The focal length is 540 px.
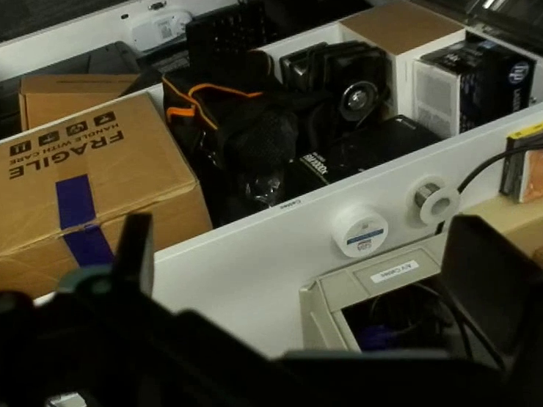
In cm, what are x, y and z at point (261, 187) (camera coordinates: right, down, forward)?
(-1.7, -2.5, 84.8)

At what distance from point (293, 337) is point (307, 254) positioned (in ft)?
0.51

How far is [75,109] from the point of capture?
1037 mm

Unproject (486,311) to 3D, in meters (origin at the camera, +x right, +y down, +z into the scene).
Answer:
(0.055, 0.028, 0.147)

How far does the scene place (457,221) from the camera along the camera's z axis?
16.4cm

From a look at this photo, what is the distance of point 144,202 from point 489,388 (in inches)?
26.42

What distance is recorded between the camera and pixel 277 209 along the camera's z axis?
2.216 ft

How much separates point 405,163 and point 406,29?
1.237 feet

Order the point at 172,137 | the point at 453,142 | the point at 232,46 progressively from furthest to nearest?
the point at 232,46, the point at 172,137, the point at 453,142

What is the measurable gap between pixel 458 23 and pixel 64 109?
2.395 feet

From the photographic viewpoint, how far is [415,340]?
74.4 centimetres

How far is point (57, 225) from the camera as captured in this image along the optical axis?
0.71 meters

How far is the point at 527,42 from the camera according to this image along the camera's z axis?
0.83m

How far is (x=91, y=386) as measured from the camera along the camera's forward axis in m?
0.11

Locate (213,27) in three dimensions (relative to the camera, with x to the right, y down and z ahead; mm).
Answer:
(-126, -377, 1149)

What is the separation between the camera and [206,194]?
32.10 inches

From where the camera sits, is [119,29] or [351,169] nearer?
[351,169]

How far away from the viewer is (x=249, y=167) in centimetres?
84.6

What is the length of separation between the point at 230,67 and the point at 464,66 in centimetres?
37.9

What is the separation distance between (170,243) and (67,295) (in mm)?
658

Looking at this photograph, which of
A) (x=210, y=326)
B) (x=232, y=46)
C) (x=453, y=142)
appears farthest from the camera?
(x=232, y=46)

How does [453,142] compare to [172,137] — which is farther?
[172,137]
